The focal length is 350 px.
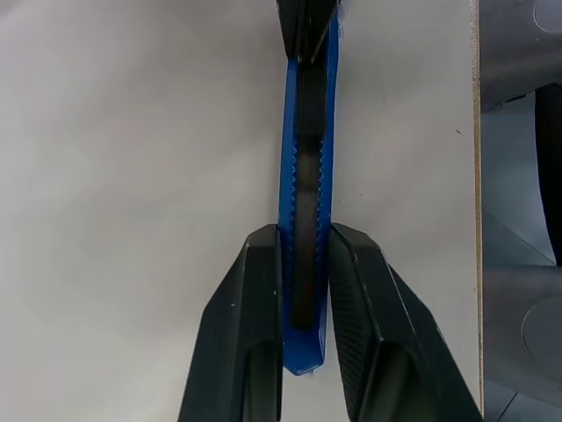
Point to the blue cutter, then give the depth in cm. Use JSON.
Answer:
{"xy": [305, 167], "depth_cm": 9.9}

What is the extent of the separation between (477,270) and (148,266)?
9.9 centimetres

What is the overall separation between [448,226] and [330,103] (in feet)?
0.165

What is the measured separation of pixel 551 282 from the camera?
0.270 meters

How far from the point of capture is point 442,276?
9.9 centimetres

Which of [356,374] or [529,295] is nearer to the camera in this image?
[356,374]

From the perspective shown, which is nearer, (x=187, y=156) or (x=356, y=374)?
(x=356, y=374)

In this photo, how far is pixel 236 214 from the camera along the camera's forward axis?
10.8 centimetres

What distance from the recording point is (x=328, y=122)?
0.102 m

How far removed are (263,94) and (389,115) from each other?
0.040 m

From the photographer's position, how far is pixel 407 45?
0.362ft

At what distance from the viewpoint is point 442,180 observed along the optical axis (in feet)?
0.338

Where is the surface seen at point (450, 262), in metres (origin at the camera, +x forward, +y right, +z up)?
(0.099, 0.050, -0.015)

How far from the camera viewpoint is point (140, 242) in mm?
110

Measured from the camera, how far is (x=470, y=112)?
10.6 cm

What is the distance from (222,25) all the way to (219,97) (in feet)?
0.083

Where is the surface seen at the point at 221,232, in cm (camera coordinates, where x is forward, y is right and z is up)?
(10.8, -1.8, -0.7)

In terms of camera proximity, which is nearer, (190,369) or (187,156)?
(190,369)
